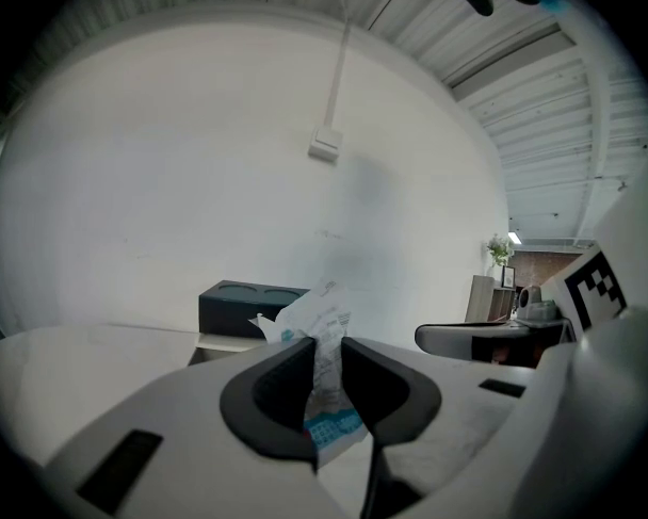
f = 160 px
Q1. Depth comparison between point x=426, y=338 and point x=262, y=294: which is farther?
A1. Point x=262, y=294.

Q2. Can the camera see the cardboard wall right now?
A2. No.

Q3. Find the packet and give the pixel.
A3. x=322, y=315

